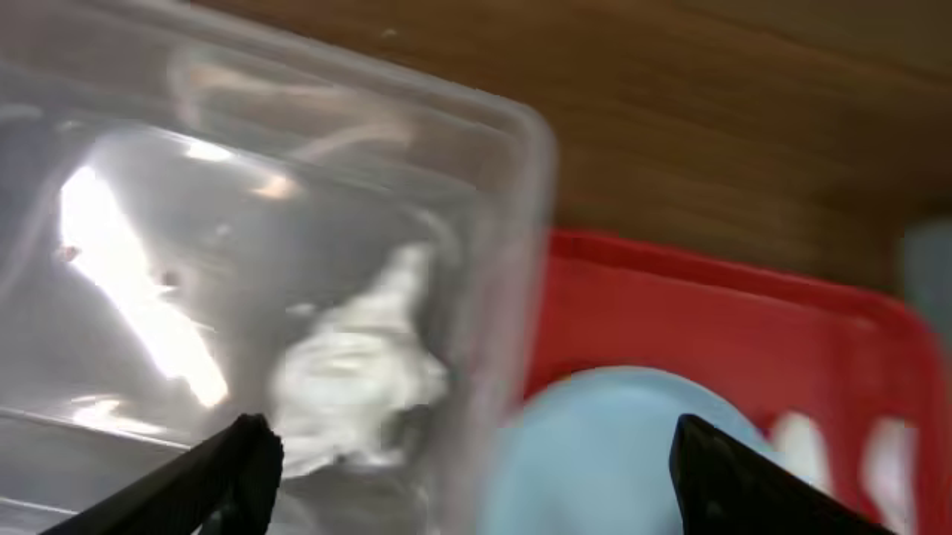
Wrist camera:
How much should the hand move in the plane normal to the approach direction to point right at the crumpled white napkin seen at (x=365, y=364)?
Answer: Left: 4.9 cm and down: 5.9 cm
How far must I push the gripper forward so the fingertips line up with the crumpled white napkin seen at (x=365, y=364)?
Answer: 10.1 cm
